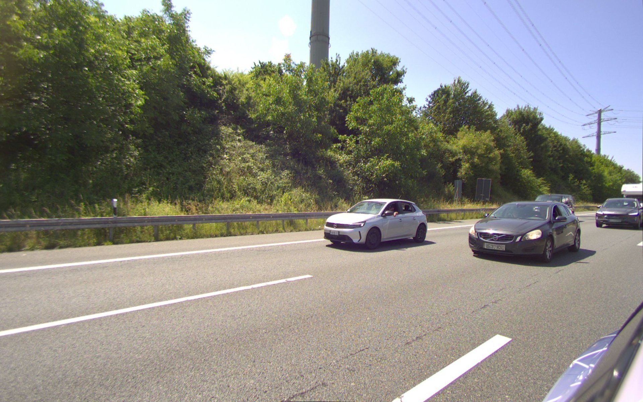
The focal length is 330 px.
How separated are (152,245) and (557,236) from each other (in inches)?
435

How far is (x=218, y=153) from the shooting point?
19.2m

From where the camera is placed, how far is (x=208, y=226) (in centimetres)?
1282

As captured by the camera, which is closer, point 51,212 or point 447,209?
point 51,212

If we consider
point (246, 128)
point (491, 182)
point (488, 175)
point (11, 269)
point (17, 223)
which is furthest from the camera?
point (488, 175)

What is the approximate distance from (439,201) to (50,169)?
2676 cm

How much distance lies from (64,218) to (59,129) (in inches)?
194

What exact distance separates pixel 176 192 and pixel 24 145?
6667mm

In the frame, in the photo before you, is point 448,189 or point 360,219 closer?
point 360,219

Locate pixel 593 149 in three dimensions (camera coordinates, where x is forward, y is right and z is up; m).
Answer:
(78.89, 65.55, 10.95)

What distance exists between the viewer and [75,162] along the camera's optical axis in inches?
589

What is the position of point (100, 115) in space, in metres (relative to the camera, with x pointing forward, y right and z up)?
(17.15, -11.16, 4.07)

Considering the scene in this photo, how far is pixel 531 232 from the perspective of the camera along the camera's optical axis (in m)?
7.91

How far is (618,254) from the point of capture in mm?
8953

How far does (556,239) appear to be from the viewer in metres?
8.25

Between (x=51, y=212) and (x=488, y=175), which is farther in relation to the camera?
(x=488, y=175)

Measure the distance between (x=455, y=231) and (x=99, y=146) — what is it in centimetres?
1718

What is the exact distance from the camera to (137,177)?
1510 centimetres

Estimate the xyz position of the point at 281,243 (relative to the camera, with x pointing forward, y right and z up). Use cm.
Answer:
(1058, -114, -141)

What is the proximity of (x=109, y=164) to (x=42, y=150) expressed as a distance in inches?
105

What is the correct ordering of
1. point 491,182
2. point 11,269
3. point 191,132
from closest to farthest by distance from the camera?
point 11,269 < point 191,132 < point 491,182

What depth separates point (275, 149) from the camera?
74.3 feet

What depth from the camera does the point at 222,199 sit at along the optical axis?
55.0 feet
